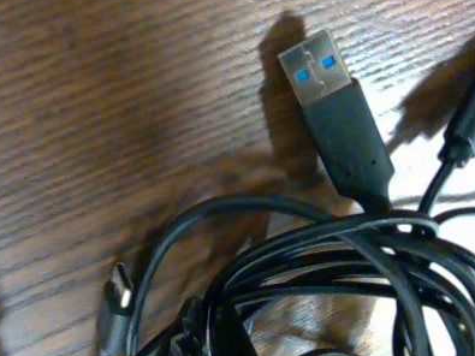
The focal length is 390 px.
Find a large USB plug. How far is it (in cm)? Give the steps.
Location: (338, 116)
Edge pixels: (312, 137), (370, 112)
Size in pixels = √((370 − 312)² + (137 − 112)²) = 63 px
Actual size ≈ 1.5 cm
Distance = focal length × actual size ÷ size in pixels = 390 × 1.5 ÷ 63 = 9.3 cm
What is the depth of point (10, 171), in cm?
8.0
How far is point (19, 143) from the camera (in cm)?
7.8
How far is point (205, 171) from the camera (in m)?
0.095
